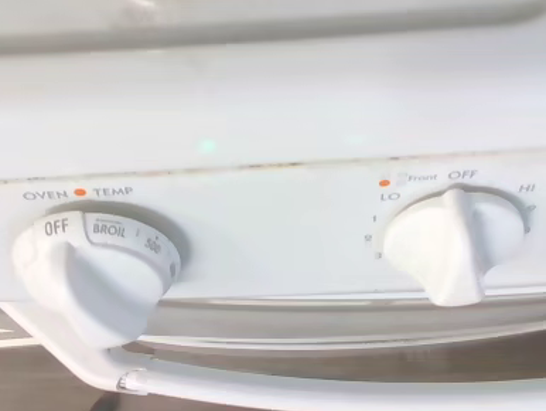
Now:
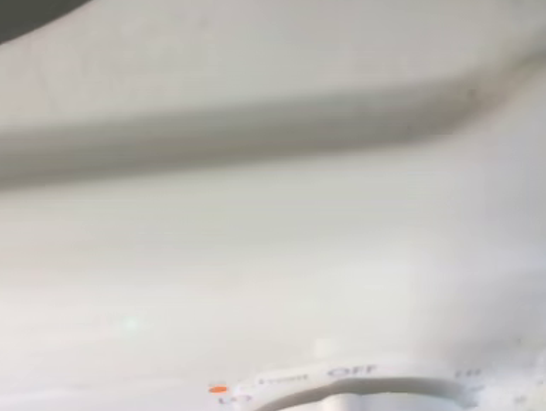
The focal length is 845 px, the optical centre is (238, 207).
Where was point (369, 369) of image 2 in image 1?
[472, 174]
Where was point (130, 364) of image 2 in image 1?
[347, 147]
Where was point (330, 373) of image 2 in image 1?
[449, 175]
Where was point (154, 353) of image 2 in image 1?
[362, 139]
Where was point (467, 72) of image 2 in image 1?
[536, 0]
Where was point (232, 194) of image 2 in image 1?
[415, 46]
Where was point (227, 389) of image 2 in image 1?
[389, 182]
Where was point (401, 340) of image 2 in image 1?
[494, 145]
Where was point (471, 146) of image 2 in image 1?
[538, 29]
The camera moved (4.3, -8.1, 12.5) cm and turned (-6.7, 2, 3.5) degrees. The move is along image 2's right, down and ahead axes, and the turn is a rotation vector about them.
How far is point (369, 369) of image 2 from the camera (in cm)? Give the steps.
Same point in image 1: (472, 174)
Lens distortion: small
Corrected for the turn = (472, 174) rotated by (6.7, -2, -3.5) degrees = (438, 61)
Parallax in y = 61 - 369 = -308 px
Pixels from centre = 61 - 207 = -146 px
Depth = (focal length × move down - pixels from centre × move ahead) / parallax = (845 × (-8.1) - (-146) × 12.5) / (-308) = (-6844.5 - (-1825)) / (-308) = -5019.5 / (-308) = 16.3 cm
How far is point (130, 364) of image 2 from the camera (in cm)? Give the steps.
Same point in image 1: (347, 147)
Lens distortion: small
Corrected for the turn = (347, 147) rotated by (6.7, -2, -3.5) degrees = (312, 41)
Parallax in y = 41 - 364 = -323 px
Pixels from centre = 41 - 207 = -166 px
Depth = (focal length × move down - pixels from centre × move ahead) / parallax = (845 × (-8.1) - (-166) × 12.5) / (-323) = (-6844.5 - (-2075)) / (-323) = -4769.5 / (-323) = 14.8 cm
